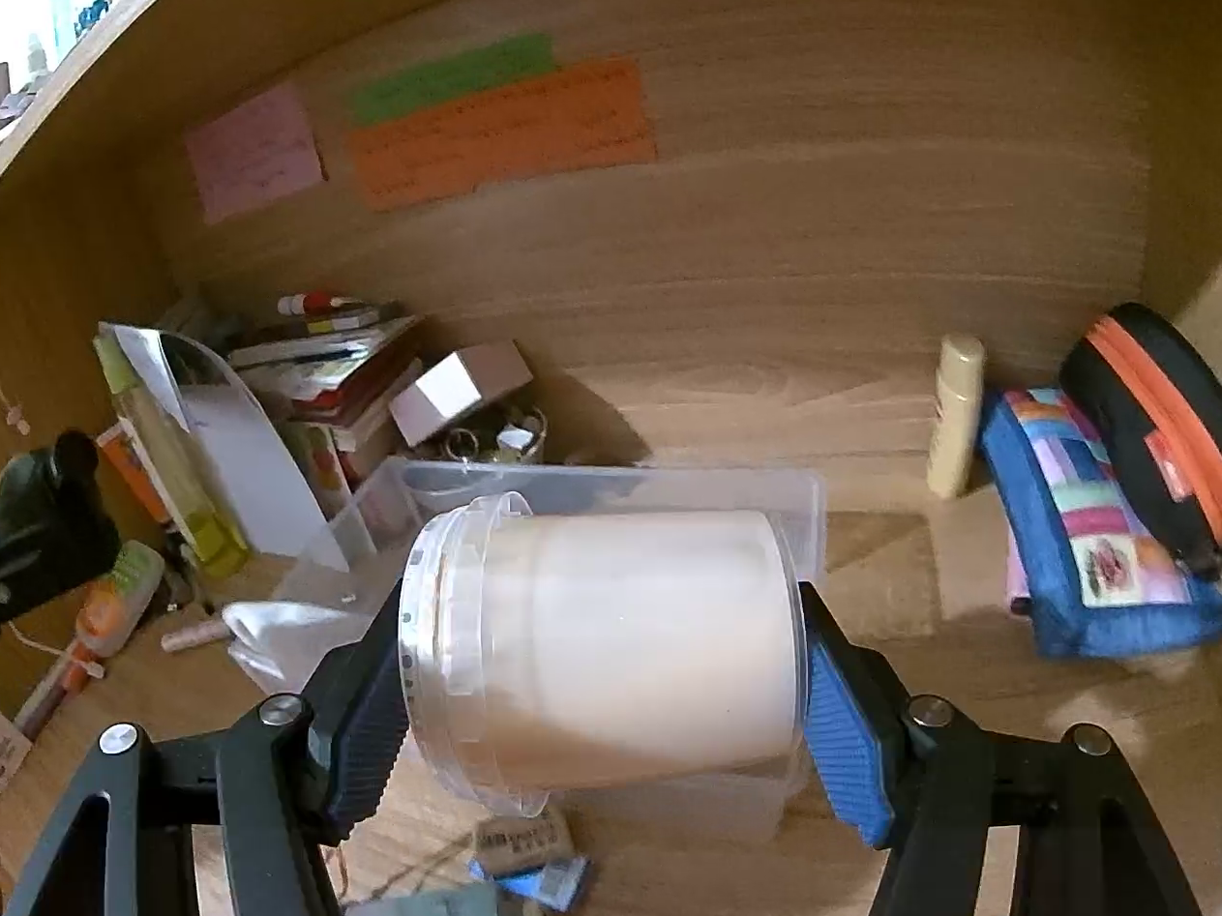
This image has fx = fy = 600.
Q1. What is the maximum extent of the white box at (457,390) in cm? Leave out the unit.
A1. 9.7

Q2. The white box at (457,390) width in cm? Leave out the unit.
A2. 3.8

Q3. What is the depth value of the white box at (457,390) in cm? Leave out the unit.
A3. 36.1

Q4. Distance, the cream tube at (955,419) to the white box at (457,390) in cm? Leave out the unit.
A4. 29.8

